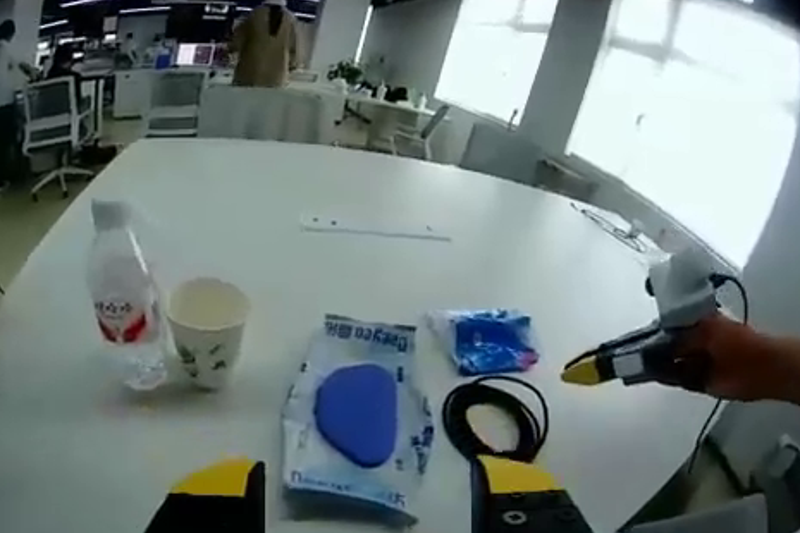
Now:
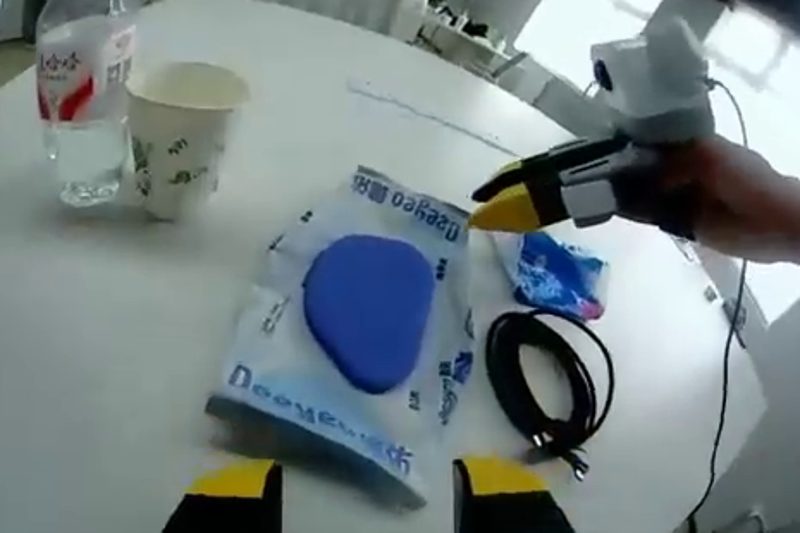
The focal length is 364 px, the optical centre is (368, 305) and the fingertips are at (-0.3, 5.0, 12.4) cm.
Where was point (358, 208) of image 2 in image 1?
[334, 348]
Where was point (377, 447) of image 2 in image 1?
[382, 495]
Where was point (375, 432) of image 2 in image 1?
[379, 488]
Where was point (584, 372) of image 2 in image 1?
[527, 411]
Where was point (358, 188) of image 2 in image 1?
[330, 331]
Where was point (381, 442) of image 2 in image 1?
[384, 493]
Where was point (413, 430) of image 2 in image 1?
[403, 482]
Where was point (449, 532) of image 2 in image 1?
[465, 532]
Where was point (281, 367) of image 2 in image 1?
[315, 465]
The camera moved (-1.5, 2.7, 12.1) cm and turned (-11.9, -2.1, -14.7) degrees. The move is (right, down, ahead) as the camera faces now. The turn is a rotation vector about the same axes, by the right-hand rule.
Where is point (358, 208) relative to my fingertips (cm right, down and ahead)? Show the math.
Same point in image 1: (334, 348)
Lens distortion: small
Corrected for the turn = (334, 348) rotated by (11.9, 2.1, 14.7) degrees = (347, 265)
Parallax in y = 265 - 208 = 57 px
Pixels from centre = 265 - 305 = -40 px
Depth = (focal length * move down - pixels from centre * move ahead) / parallax = (364 * 2.7 - (-40) * 12.1) / 57 = (982.8 - (-484)) / 57 = 1466.8 / 57 = 25.7 cm
Right of the camera = (x - centre x) * depth / focal length = (358 - 368) * 25.7 / 364 = -0.7 cm
Down from the camera = (y - centre y) * depth / focal length = (208 - 305) * 25.7 / 364 = -6.8 cm
From the fingertips = (right, down, depth) - fingertips = (-0.7, -6.8, 25.7) - (-0.3, 5.0, 12.4) = (-0.4, -11.8, 13.3) cm
Would closing now pinch that exact spot? no
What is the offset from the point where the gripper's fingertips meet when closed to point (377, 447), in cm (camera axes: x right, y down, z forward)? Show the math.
Same point in image 1: (382, 495)
Lens distortion: too large to triangulate
Estimated depth ~ 15.0 cm
Right of the camera ~ 0.4 cm
Down from the camera ~ 6.1 cm
From the fingertips = (right, down, depth) - fingertips = (0.4, 6.1, 15.0) - (-0.3, 5.0, 12.4) = (0.7, 1.1, 2.6) cm
Would closing now pinch that exact spot? no
